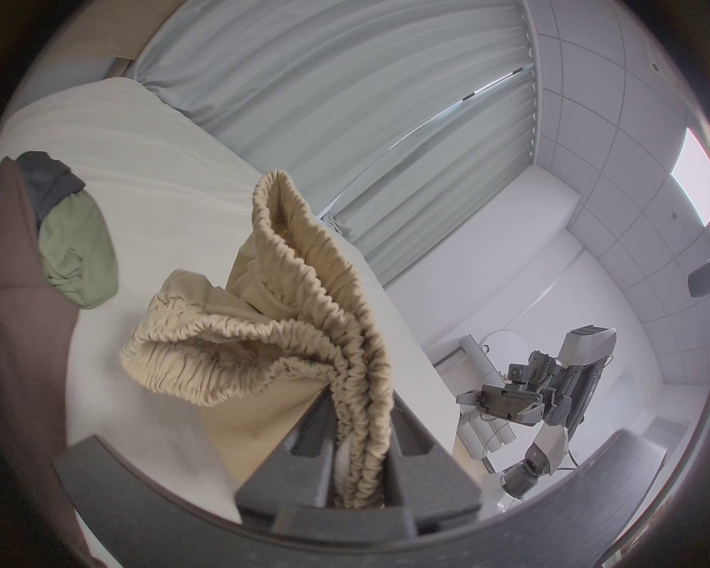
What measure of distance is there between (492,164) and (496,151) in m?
0.146

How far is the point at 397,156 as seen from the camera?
1163 millimetres

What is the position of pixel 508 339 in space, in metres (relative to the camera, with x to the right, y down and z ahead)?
(1.970, 0.707, 2.007)

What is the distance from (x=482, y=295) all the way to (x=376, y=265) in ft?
4.014

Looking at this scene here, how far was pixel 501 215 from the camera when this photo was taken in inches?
72.20

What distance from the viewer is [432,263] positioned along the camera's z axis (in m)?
2.122

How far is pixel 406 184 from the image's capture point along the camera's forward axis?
1347 millimetres

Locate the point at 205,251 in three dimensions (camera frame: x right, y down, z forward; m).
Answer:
(-0.261, -0.057, 0.282)

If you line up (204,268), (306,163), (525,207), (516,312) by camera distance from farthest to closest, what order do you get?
(516,312) > (525,207) > (306,163) > (204,268)

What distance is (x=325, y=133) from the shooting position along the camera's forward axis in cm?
89.7

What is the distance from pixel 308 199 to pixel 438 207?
4.061 feet

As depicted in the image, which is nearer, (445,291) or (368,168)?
(368,168)

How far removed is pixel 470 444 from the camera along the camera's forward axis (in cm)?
157.2

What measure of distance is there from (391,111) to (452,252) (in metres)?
1.595

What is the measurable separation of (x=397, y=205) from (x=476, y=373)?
2.224 m

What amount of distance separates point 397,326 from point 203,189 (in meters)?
0.970

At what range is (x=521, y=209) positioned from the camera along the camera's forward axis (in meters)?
1.727

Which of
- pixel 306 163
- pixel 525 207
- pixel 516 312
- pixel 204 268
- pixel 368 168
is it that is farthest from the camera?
pixel 516 312

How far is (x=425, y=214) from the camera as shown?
170.3cm

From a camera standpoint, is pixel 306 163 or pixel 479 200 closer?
pixel 306 163

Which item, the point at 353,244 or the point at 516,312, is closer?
the point at 353,244

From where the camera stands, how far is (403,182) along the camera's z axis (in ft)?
4.356

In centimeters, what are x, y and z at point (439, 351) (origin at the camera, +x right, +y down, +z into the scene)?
(104.5, 83.8, 218.6)
